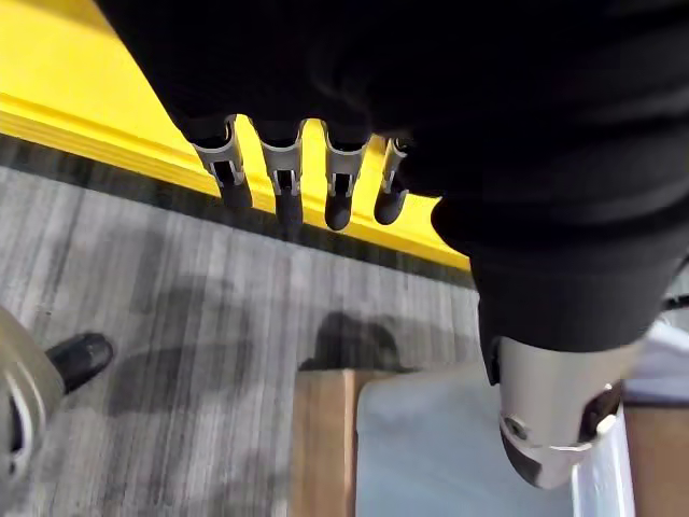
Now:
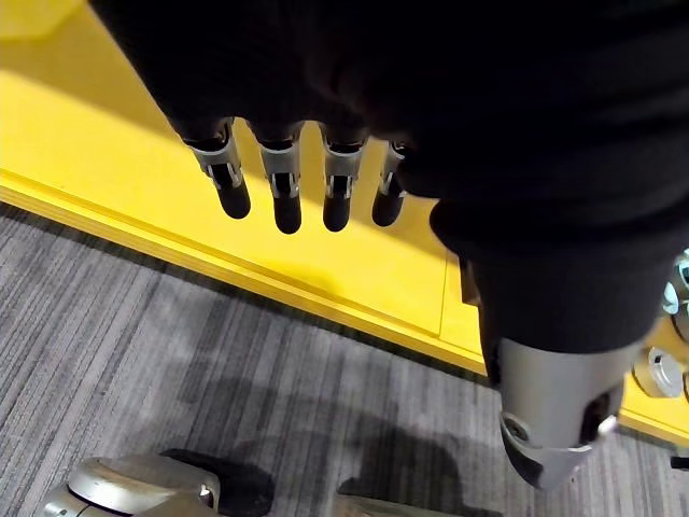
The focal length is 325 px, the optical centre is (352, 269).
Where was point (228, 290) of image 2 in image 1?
[163, 203]
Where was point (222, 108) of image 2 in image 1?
on the gripper
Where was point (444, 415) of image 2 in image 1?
[381, 300]
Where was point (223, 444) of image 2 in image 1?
[186, 345]
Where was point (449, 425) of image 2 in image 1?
[386, 308]
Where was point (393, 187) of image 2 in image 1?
on the gripper
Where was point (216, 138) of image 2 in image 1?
on the gripper
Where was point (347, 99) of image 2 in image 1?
on the gripper
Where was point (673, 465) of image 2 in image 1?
hidden
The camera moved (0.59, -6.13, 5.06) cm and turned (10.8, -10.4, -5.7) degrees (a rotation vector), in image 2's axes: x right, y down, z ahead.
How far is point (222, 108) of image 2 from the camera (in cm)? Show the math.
Same point in image 1: it moves with the camera, so can't triangulate
Depth by eye: about 9.3 cm
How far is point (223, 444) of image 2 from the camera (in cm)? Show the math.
Same point in image 1: (186, 345)
Lens distortion: small
Corrected for the turn = (186, 345) rotated by (-10.8, 10.4, 5.7) degrees = (238, 391)
Parallax in y = 391 - 444 = -53 px
Pixels from centre = 391 - 269 = 122 px
Depth = (focal length * move down - pixels from centre * move ahead) / parallax = (325 * (-6.13) - 122 * 5.06) / (-53) = (-1992.25 - 617.32) / (-53) = -2609.57 / (-53) = 49.2 cm
